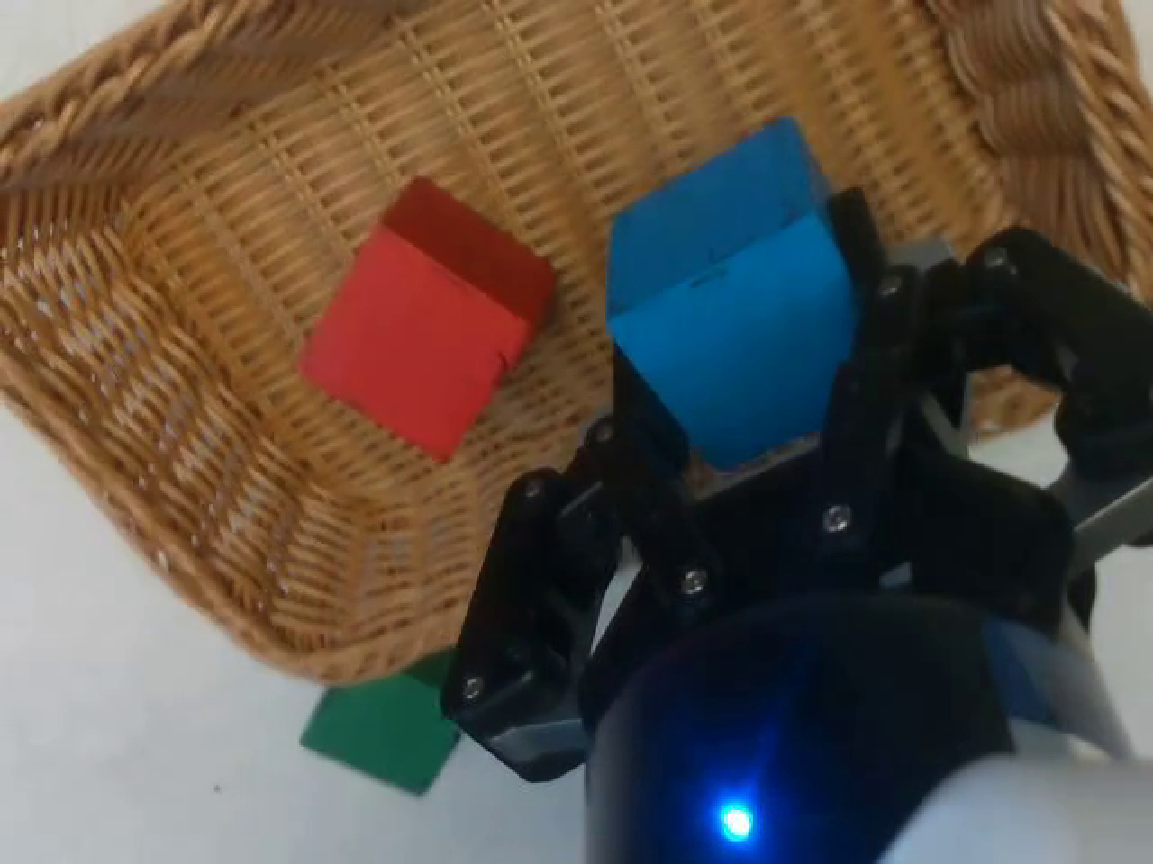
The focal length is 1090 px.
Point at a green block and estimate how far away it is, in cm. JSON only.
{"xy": [382, 728], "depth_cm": 37.6}
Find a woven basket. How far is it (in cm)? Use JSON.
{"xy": [199, 175], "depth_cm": 32.8}
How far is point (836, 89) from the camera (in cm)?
29.9
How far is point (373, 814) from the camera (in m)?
0.466
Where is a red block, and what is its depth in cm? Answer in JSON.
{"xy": [438, 306], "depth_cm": 27.9}
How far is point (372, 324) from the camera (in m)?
0.282
